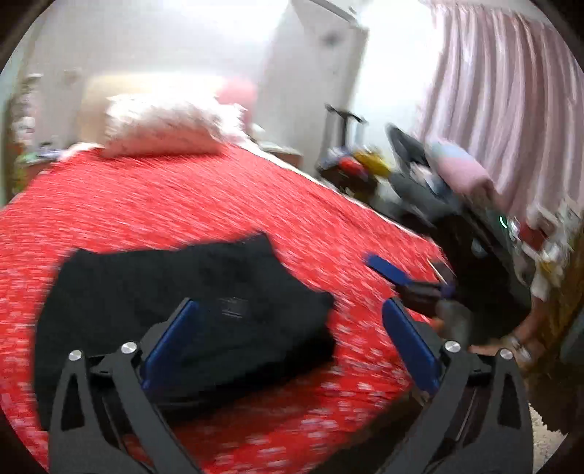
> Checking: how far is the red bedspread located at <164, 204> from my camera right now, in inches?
19.6 inches
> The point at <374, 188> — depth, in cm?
183.0 centimetres
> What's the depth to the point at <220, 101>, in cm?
154.4 centimetres
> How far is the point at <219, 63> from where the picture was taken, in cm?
140.4 centimetres
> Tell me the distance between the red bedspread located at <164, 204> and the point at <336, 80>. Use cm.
250.8 centimetres
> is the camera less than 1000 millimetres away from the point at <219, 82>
no
